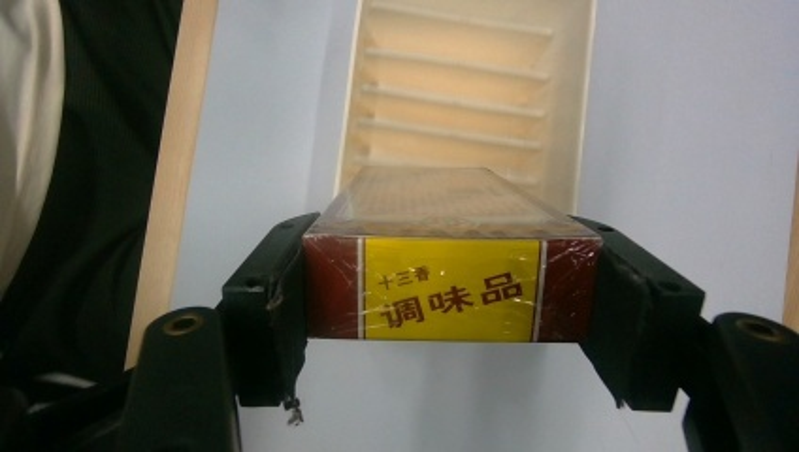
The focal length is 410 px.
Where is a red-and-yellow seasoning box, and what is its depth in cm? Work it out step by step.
Pixel: (445, 260)
Edge pixels: (304, 251), (596, 257)
Span in pixels = sqrt((596 - 304)^2 + (257 - 251)^2) = 292 px
Real span: about 5.2 cm
Distance from the camera = focal length * real span / span in pixels = 410 * 5.2 / 292 = 7.3 cm
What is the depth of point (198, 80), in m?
0.316
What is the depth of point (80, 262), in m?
0.338
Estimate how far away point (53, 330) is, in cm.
34.1
